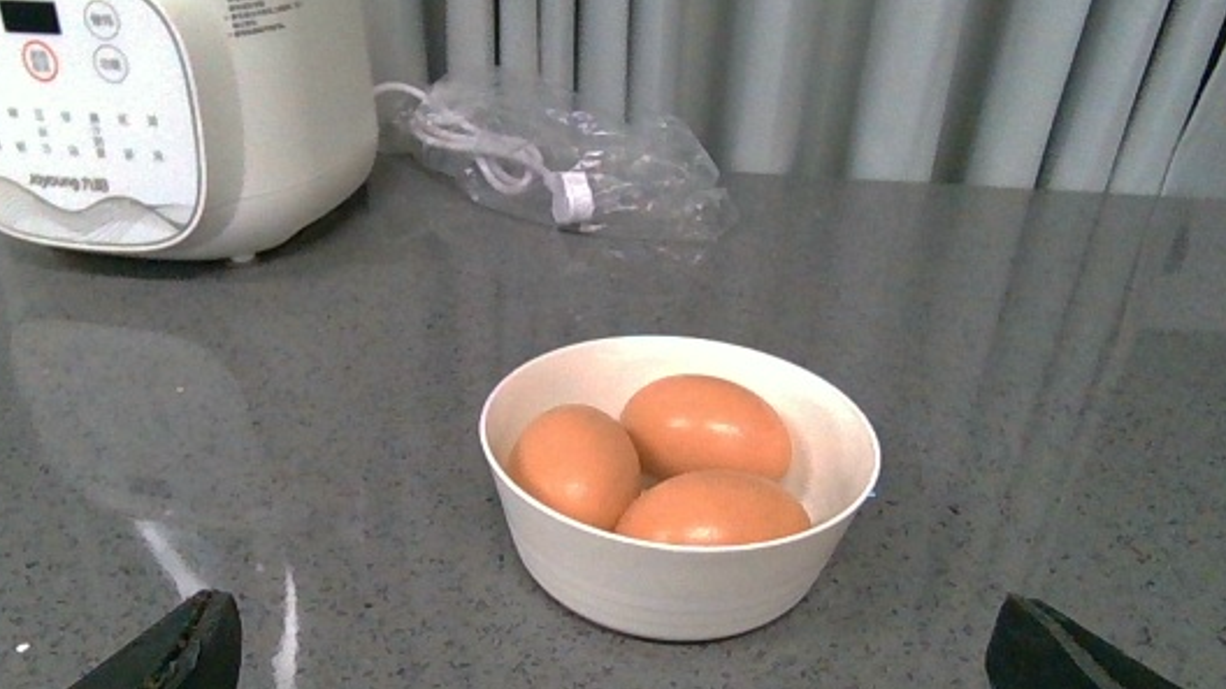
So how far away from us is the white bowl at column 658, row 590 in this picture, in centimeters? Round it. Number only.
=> 24
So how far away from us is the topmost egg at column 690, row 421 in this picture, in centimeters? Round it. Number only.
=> 29
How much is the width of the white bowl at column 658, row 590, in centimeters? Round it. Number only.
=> 10
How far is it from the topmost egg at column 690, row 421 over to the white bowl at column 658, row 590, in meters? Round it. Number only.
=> 0.07
